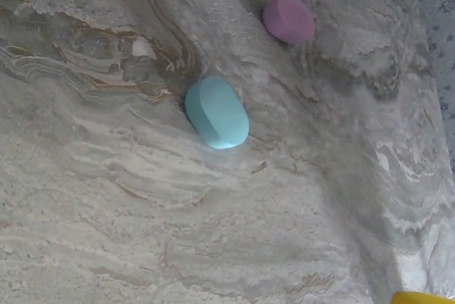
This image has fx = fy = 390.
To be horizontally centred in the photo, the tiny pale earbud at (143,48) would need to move right.
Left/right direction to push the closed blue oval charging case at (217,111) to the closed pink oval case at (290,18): right.
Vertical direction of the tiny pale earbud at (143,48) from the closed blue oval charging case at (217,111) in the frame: up
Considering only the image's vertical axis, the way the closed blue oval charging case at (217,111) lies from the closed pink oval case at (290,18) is down.
